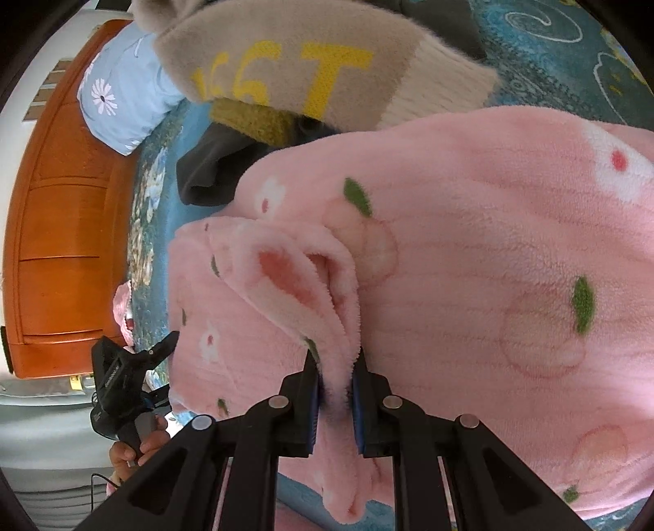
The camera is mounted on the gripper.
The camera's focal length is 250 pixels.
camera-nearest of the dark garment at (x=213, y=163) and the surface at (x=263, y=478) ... The surface at (x=263, y=478)
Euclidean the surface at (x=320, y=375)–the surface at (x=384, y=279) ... 51 millimeters
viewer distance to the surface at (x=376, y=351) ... 111 millimeters
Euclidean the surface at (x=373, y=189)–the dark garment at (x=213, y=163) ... 164 millimeters
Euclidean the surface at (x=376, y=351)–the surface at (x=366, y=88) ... 143 millimeters
